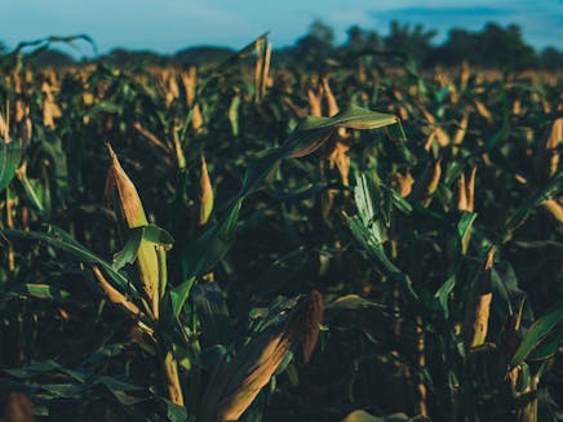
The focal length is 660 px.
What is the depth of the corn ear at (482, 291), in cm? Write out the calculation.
Edge pixels: (490, 246), (477, 347)
Real span ~ 22.1 cm
Span in the image = sqrt((490 - 477)**2 + (347 - 246)**2) = 102 px
Distance from the camera = focal length * real span / span in the image = 660 * 22.1 / 102 = 143.0 cm
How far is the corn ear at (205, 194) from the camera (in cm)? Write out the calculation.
Edge pixels: (203, 155), (201, 225)
Real span ~ 17.5 cm
Span in the image = sqrt((203 - 201)**2 + (225 - 155)**2) = 70 px
Distance from the camera = focal length * real span / span in the image = 660 * 17.5 / 70 = 165.0 cm
